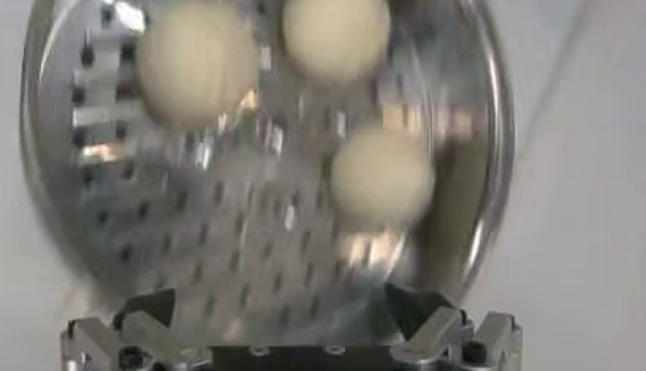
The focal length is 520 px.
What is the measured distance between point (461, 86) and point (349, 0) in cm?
11.0

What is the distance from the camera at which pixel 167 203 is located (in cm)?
31.5

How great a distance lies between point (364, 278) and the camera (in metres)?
0.381

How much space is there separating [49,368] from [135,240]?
0.189 meters

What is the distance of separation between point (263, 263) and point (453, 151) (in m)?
0.163

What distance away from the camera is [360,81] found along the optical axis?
386mm

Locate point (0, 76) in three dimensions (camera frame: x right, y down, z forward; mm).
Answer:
(-262, -88, 394)

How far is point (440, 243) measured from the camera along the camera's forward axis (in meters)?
0.377

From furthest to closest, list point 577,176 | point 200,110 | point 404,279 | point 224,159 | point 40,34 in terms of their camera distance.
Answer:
point 577,176, point 404,279, point 224,159, point 200,110, point 40,34

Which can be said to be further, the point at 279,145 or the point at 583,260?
the point at 583,260

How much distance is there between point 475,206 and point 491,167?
30mm

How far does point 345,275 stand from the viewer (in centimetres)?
37.9

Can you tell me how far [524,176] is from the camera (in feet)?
2.197

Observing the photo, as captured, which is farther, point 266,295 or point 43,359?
point 43,359

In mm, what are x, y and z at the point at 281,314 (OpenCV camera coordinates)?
(-29, 87, 353)

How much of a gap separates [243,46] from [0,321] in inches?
11.62

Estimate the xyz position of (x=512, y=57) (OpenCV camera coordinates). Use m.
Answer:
(0.232, -0.159, 0.677)

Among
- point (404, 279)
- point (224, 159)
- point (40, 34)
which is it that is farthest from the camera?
point (404, 279)

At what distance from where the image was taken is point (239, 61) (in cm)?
29.5

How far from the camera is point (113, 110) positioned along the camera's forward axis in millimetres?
298

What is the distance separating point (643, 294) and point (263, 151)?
1.245 ft

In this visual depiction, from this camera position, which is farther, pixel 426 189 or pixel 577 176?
pixel 577 176

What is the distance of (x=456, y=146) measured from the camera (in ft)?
1.301
